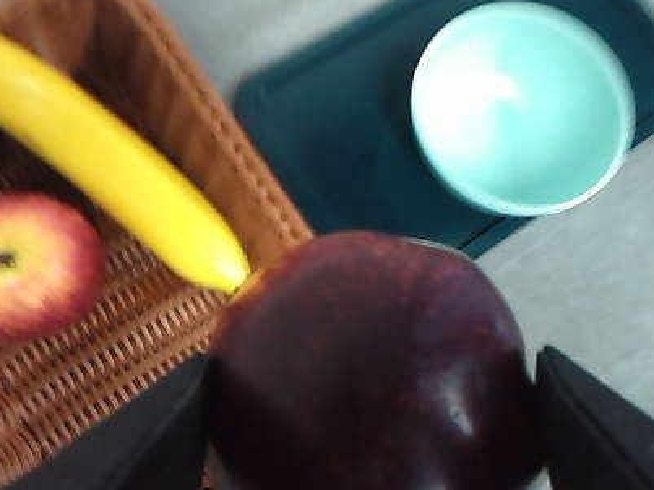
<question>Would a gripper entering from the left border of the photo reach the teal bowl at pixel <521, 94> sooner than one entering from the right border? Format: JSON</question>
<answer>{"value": "no"}</answer>
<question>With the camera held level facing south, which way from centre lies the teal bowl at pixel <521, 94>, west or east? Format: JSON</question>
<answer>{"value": "west"}</answer>
